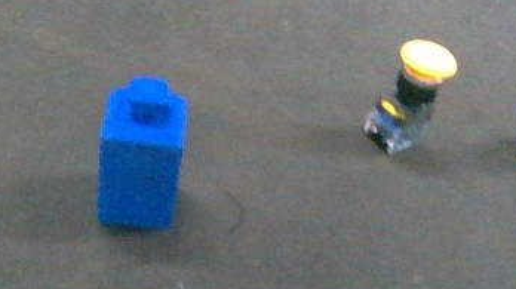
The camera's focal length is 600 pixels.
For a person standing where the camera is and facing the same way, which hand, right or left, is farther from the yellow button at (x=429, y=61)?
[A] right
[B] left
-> [B] left
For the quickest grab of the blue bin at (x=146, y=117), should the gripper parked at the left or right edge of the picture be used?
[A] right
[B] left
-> [B] left
